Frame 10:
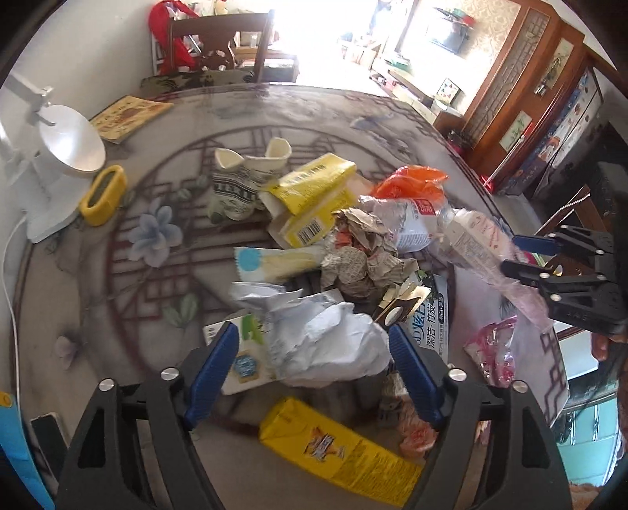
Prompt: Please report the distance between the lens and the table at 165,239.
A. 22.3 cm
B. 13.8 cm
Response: A.

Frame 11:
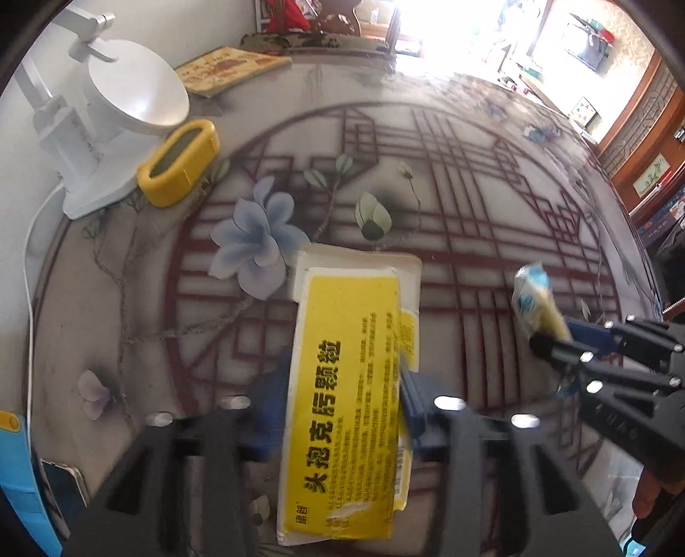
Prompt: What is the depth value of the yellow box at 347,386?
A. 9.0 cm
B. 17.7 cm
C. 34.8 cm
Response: A.

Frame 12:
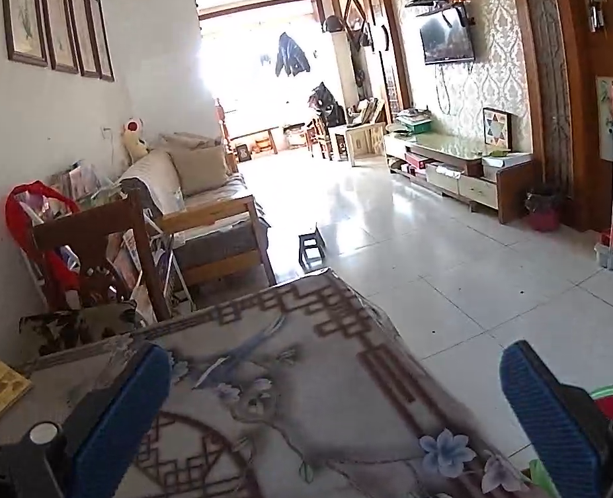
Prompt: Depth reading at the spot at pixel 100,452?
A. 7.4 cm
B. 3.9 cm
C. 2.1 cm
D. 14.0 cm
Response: A.

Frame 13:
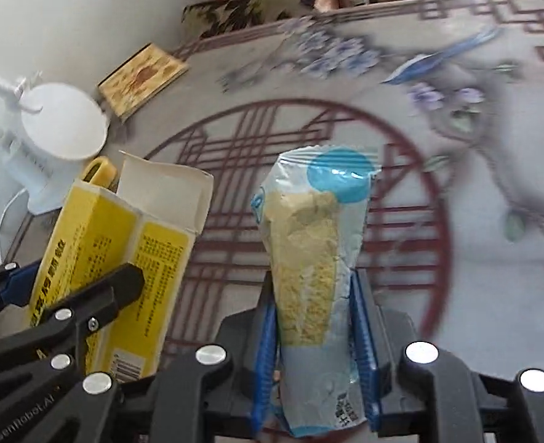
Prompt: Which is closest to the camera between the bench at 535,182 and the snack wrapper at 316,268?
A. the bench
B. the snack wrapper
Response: B.

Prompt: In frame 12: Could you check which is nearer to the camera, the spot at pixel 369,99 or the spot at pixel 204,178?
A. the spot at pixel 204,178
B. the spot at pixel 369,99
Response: A.

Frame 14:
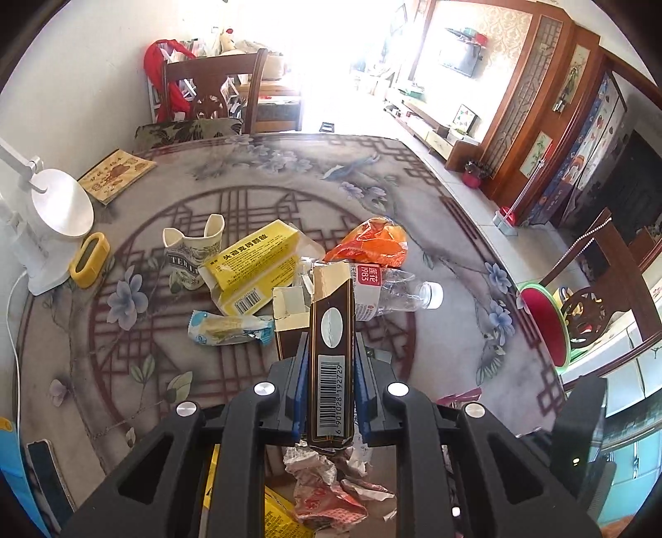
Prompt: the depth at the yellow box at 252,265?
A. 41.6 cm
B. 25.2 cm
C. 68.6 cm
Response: B.

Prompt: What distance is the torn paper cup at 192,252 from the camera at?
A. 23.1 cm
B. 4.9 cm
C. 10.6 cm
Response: A.

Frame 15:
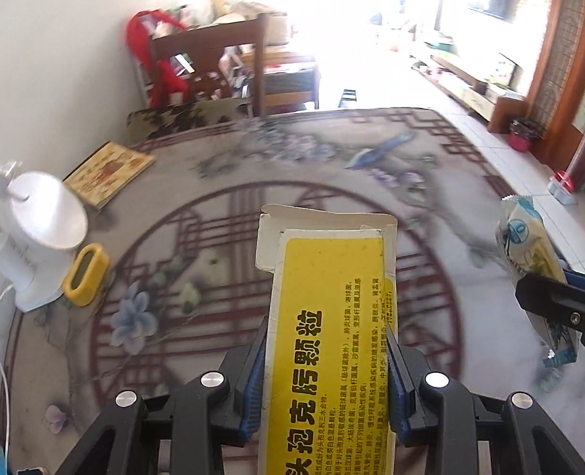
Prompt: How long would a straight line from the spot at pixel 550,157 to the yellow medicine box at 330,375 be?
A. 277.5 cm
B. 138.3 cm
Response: A.

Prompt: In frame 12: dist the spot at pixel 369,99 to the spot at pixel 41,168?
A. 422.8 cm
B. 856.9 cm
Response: A.

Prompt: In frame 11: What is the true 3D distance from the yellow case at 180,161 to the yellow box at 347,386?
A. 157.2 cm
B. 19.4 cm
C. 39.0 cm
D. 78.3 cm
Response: B.

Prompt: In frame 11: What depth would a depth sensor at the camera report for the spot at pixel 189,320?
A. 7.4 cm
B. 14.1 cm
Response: B.

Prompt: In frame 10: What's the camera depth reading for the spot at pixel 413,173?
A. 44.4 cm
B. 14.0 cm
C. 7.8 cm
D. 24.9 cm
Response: D.

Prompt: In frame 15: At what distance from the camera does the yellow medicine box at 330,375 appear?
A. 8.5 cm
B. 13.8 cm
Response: A.

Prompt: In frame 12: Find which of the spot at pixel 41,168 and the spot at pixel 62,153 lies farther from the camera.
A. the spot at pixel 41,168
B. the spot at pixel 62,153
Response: B.

